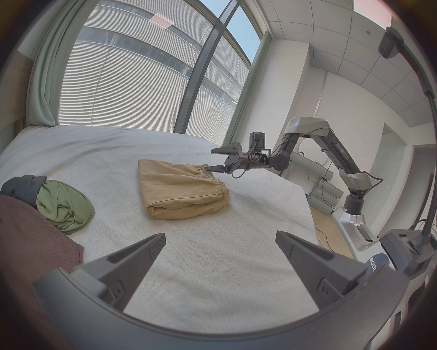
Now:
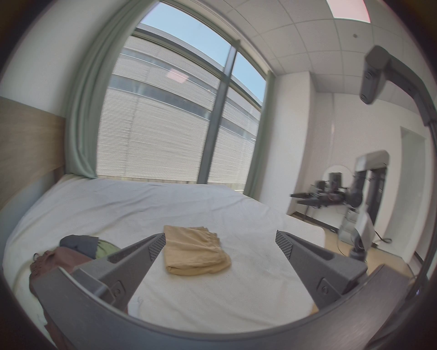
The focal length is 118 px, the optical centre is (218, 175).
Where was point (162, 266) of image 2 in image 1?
[140, 208]
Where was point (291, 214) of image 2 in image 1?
hidden
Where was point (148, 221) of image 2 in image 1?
[118, 158]
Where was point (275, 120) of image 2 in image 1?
[263, 80]
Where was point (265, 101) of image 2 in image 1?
[256, 61]
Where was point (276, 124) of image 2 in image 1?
[264, 84]
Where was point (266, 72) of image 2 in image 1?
[264, 32]
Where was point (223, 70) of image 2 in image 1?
[219, 17]
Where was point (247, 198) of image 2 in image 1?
hidden
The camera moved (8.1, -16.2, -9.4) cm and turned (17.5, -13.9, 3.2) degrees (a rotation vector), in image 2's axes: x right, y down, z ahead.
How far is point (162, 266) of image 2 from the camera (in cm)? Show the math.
Match in image 1: (140, 208)
Lens distortion: too large to triangulate
Depth ≈ 31.4 cm
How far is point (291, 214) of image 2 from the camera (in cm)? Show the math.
Match in image 1: hidden, so can't triangulate
Depth ≈ 206.9 cm
